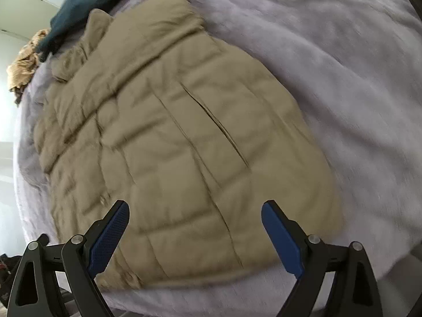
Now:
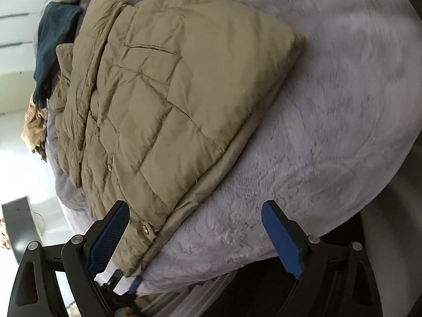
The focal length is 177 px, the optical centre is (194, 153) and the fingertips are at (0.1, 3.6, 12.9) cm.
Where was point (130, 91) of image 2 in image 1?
[170, 154]
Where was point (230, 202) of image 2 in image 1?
[227, 294]
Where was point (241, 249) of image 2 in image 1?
out of view
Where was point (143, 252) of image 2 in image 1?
[114, 287]
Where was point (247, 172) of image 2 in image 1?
[251, 283]
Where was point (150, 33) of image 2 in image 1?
[226, 108]
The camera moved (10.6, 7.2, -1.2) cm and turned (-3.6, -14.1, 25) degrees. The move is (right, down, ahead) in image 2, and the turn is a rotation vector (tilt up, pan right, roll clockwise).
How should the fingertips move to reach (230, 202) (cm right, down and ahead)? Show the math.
Same point in image 1: (227, 294)
Lens distortion: too large to triangulate
Estimated depth ~ 16.0 cm
Right of the camera ~ 3.4 cm
Down from the camera ~ 4.6 cm
Offset = (right, down, depth) - fingertips = (3.4, 4.6, 16.0) - (0.1, 3.6, 12.9) = (3.3, 1.0, 3.1) cm
Between the fingers? no
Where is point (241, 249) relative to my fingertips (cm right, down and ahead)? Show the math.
Same point in image 1: out of view, so can't triangulate
Estimated depth ~ 16.7 cm
Right of the camera ~ 5.1 cm
Down from the camera ~ 10.4 cm
Offset = (right, down, depth) - fingertips = (5.1, 10.4, 16.7) - (0.1, 3.6, 12.9) = (5.0, 6.8, 3.8) cm
Between the fingers? no
